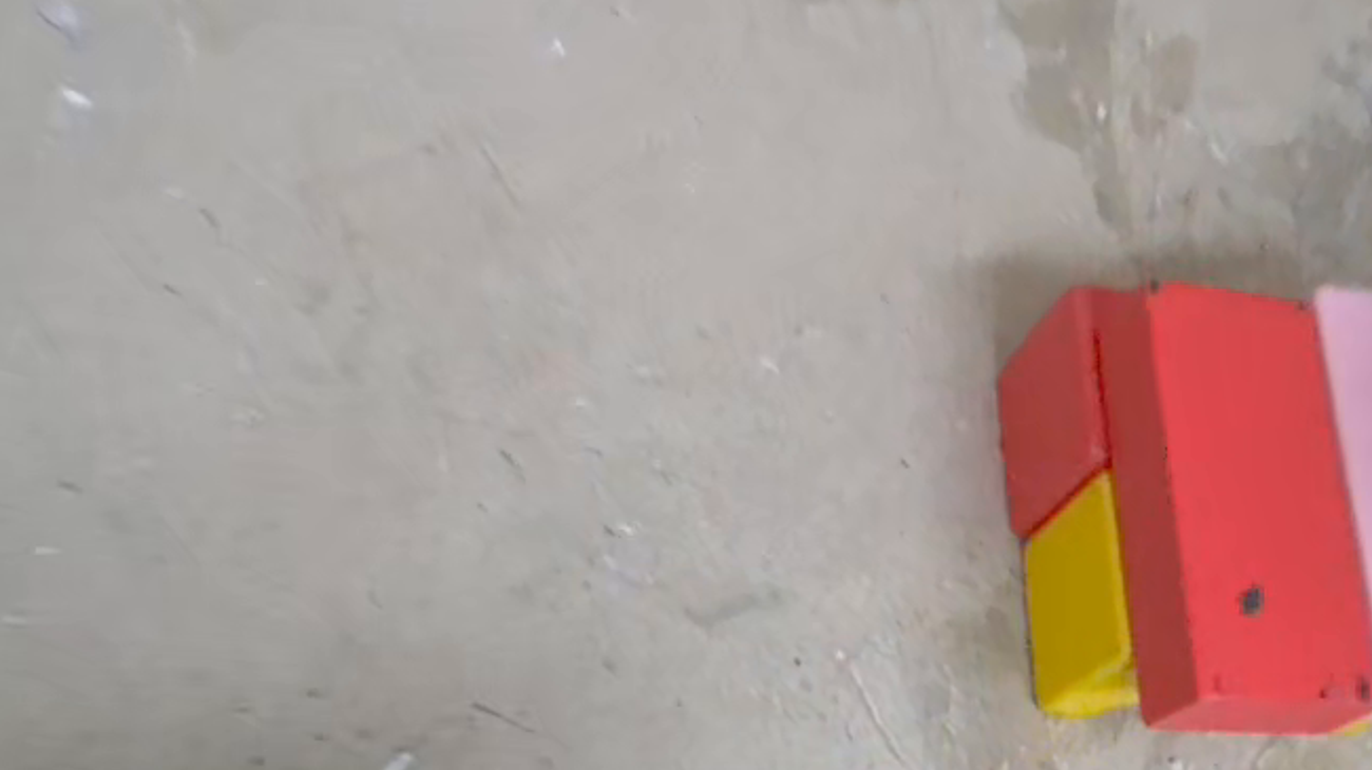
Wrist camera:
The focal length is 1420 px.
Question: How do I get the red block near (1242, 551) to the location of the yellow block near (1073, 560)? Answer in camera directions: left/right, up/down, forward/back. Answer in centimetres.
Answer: 1.8 centimetres left, 0.2 centimetres down and 2.5 centimetres forward

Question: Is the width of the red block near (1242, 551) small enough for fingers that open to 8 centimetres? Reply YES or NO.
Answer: YES

